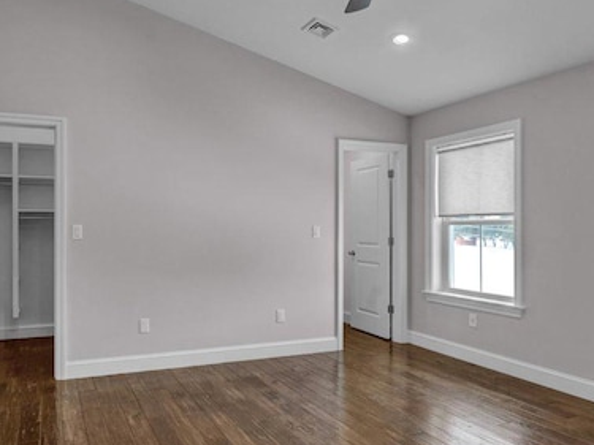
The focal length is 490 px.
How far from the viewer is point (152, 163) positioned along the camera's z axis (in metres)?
4.20

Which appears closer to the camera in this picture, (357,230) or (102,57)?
(102,57)

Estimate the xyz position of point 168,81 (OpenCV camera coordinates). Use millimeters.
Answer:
(-1159, -1259, 4315)

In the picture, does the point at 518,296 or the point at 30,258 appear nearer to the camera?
the point at 518,296

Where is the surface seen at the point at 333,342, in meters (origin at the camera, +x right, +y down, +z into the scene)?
(0.35, 1.24, 5.08)

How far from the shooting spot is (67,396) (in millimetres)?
3402

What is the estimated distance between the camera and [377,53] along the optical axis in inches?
172

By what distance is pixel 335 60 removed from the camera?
4.62 m

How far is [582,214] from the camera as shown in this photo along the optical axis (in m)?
4.01

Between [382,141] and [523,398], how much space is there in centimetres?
282

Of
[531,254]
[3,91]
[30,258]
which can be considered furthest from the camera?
[30,258]

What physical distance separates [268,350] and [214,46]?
291cm

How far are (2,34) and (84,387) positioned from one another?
9.46 feet

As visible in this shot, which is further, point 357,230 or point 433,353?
point 357,230

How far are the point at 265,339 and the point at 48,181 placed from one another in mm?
3117

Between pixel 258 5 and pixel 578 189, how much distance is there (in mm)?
2812

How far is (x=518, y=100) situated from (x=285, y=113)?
200 cm

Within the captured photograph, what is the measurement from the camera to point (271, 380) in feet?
13.1

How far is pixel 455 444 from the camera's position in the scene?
2943 mm

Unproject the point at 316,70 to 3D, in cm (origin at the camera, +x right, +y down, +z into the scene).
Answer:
(15, -146, 488)

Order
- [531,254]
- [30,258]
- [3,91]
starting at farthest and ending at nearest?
1. [30,258]
2. [531,254]
3. [3,91]

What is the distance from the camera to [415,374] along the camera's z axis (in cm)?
435

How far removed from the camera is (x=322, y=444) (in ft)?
9.28
